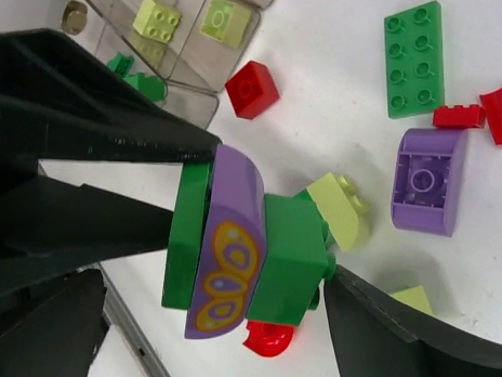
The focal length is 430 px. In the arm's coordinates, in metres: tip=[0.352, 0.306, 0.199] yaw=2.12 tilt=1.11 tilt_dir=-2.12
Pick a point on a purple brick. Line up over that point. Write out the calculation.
Purple brick: at (430, 180)
Spot straight below the gripper: (213, 276)
Error right in the picture ≈ 0.028 m
Error up in the picture ≈ 0.045 m
Picture right, in the arm's axes = (cos(yaw), sin(yaw)) = (cos(2.12), sin(2.12)) = (-0.522, 0.853)
Picture up, in the arm's axes = (-sin(yaw), cos(yaw)) = (-0.853, -0.522)
Move = error right * picture right + error up * picture up = 0.028 * (-0.522, 0.853) + 0.045 * (-0.853, -0.522) = (-0.053, 0.000) m
New position = tip + move = (0.352, 0.306) + (-0.053, 0.000) = (0.299, 0.306) m
Distance to move = sqrt((-0.053)^2 + 0.000^2) = 0.053 m
Lined up already (within 0.02 m)? 0.053 >= 0.02, so no
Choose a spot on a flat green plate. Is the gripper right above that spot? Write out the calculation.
Flat green plate: at (413, 57)
Spot straight below the gripper: (213, 276)
Error right in the picture ≈ 0.019 m
Error up in the picture ≈ 0.121 m
Picture right, in the arm's axes = (cos(yaw), sin(yaw)) = (cos(2.12), sin(2.12)) = (-0.522, 0.853)
Picture up, in the arm's axes = (-sin(yaw), cos(yaw)) = (-0.853, -0.522)
Move = error right * picture right + error up * picture up = 0.019 * (-0.522, 0.853) + 0.121 * (-0.853, -0.522) = (-0.113, -0.047) m
New position = tip + move = (0.352, 0.306) + (-0.113, -0.047) = (0.239, 0.259) m
Distance to move = sqrt((-0.113)^2 + (-0.047)^2) = 0.122 m
Lined up (within 0.02 m)? 0.122 >= 0.02, so no
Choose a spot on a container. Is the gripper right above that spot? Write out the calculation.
Container: at (102, 1)
Spot straight below the gripper: (213, 276)
Error right in the picture ≈ -0.268 m
Error up in the picture ≈ 0.253 m
Picture right, in the arm's axes = (cos(yaw), sin(yaw)) = (cos(2.12), sin(2.12)) = (-0.522, 0.853)
Picture up, in the arm's axes = (-sin(yaw), cos(yaw)) = (-0.853, -0.522)
Move = error right * picture right + error up * picture up = -0.268 * (-0.522, 0.853) + 0.253 * (-0.853, -0.522) = (-0.076, -0.361) m
New position = tip + move = (0.352, 0.306) + (-0.076, -0.361) = (0.276, -0.055) m
Distance to move = sqrt((-0.076)^2 + (-0.361)^2) = 0.369 m
Lined up (within 0.02 m)? 0.369 >= 0.02, so no
